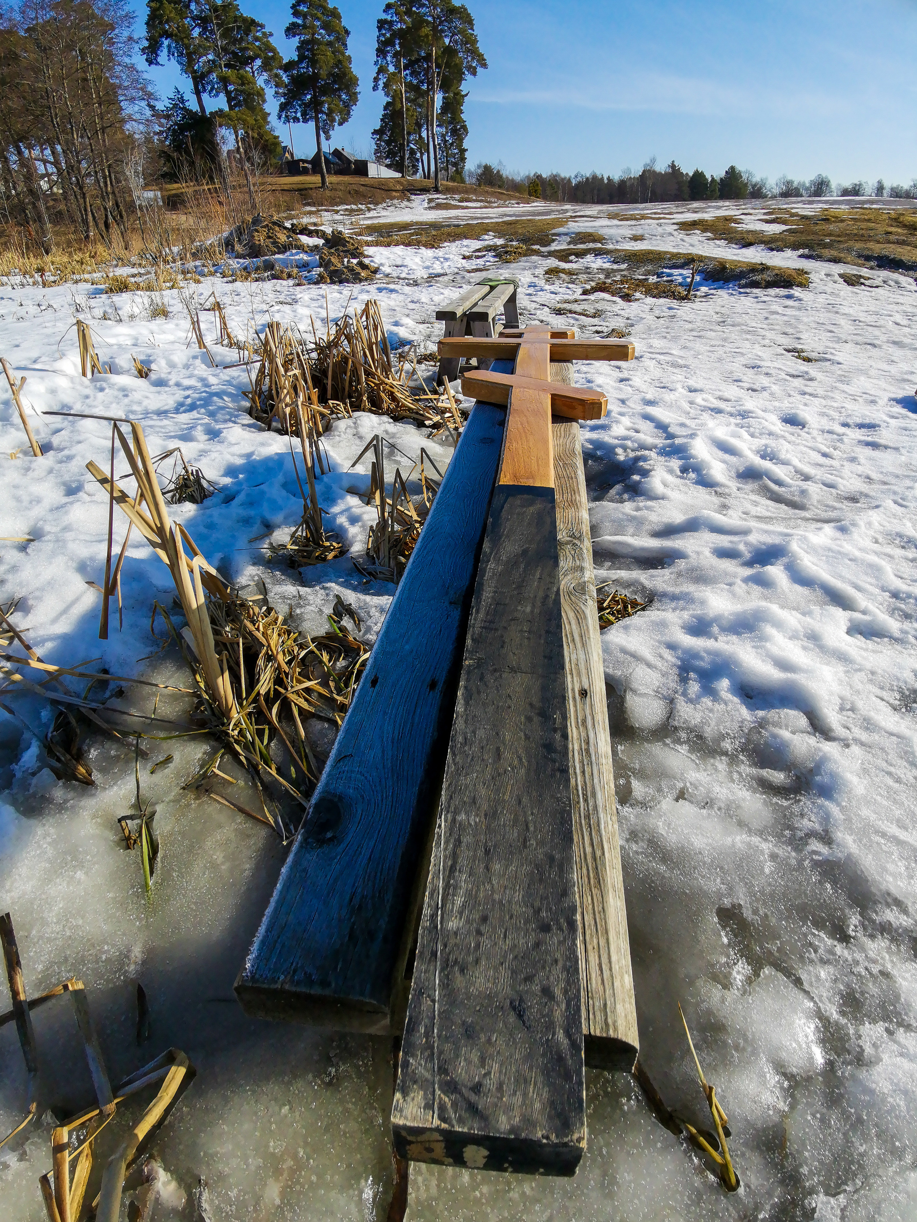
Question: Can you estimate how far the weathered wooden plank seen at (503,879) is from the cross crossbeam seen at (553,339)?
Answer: about 2.91 m

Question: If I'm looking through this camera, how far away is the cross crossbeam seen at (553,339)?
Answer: about 3.32 m

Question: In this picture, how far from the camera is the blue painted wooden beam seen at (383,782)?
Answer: about 1.12 m

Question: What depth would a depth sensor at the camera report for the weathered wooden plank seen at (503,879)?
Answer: about 0.93 m

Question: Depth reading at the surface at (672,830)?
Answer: about 1.57 m

